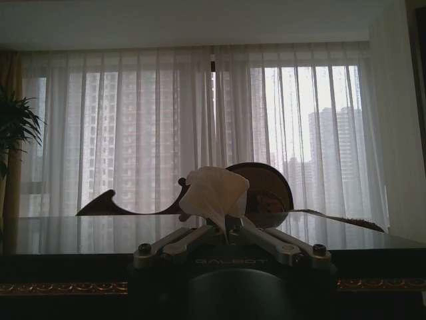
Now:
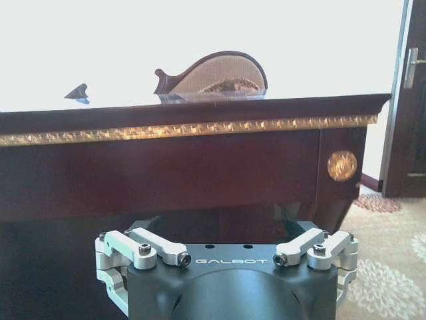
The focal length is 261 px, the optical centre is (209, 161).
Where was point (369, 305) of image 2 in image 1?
out of view
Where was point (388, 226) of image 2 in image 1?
out of view
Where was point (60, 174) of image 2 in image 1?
out of view
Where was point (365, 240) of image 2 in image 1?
out of view
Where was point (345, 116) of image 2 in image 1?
[393, 273]
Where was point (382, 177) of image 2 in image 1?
out of view
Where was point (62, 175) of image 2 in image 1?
out of view
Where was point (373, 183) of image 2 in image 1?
out of view
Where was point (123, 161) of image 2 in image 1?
out of view
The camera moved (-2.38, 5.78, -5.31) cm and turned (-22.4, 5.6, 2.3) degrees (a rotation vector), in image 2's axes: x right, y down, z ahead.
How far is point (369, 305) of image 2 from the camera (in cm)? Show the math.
In image 1: out of view, so can't triangulate
Depth ≈ 97.4 cm
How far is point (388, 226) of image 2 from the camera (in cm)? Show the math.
In image 1: out of view, so can't triangulate
Depth ≈ 147.2 cm
